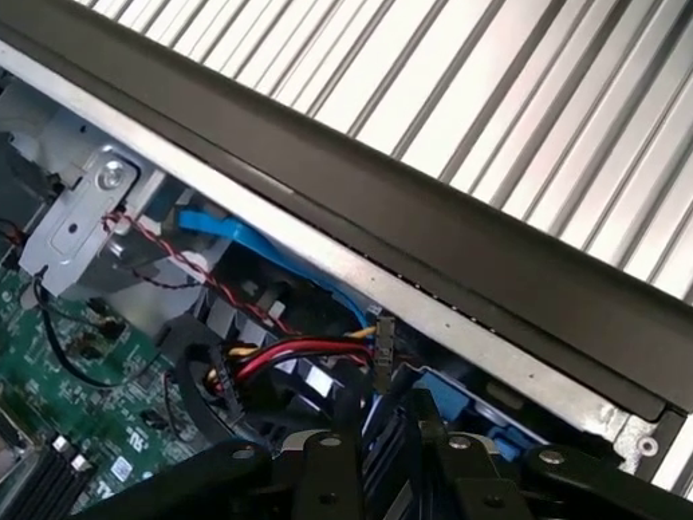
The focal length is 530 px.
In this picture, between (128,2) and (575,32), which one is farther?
(128,2)

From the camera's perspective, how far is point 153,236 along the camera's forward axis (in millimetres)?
208

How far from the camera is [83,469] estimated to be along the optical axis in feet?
1.10

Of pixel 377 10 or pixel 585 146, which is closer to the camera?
pixel 585 146

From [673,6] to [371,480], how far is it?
0.38 meters

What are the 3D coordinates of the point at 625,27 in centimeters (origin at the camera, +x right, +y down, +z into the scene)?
(19.7, -16.4, 37.1)

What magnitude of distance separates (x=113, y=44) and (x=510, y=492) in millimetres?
243

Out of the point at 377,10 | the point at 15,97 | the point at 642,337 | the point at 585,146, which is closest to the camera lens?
the point at 642,337

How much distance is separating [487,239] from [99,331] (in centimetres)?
29.9

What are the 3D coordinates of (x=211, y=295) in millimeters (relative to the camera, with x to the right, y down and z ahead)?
(-68, 18, 266)

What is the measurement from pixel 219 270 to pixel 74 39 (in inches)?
5.04

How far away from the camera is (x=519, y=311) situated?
6.12 inches

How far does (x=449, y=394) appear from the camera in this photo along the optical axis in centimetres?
17.0

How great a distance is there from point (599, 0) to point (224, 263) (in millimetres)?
331

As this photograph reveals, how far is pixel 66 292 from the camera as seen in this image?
0.967ft

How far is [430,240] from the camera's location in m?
0.17

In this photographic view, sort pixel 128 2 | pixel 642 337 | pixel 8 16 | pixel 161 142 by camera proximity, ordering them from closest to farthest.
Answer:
1. pixel 642 337
2. pixel 161 142
3. pixel 8 16
4. pixel 128 2

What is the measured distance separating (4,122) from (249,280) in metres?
0.19

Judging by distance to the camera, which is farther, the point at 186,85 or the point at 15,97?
the point at 15,97

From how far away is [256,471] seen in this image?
0.314 feet

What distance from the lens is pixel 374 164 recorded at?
0.605 feet

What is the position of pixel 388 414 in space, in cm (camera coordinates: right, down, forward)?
(1.4, 5.3, 18.0)

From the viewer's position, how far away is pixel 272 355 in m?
0.15
